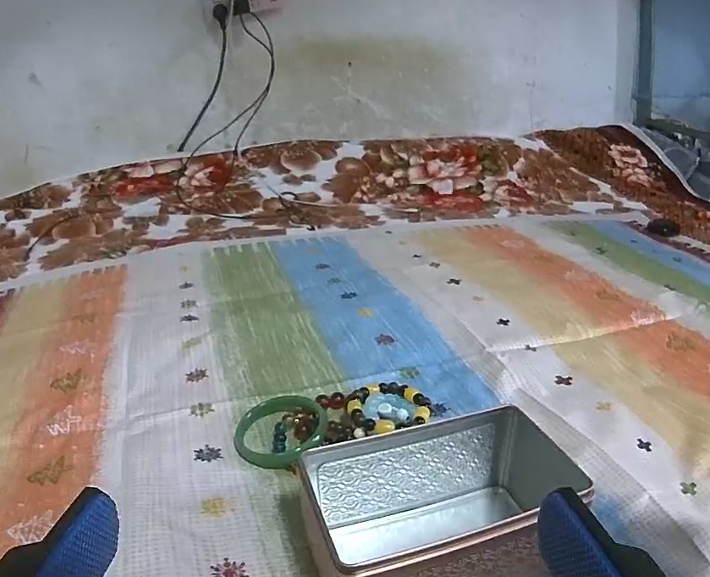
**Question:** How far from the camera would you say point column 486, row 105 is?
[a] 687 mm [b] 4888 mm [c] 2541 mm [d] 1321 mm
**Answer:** [d]

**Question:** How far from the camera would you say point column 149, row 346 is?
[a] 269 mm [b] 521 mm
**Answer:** [b]

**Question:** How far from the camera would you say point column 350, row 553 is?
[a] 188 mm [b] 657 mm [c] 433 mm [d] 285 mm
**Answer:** [d]

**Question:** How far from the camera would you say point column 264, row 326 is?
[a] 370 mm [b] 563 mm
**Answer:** [b]

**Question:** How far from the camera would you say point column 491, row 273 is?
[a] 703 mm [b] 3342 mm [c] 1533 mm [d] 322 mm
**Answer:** [a]

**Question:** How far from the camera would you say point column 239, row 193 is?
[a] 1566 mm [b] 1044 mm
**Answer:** [b]

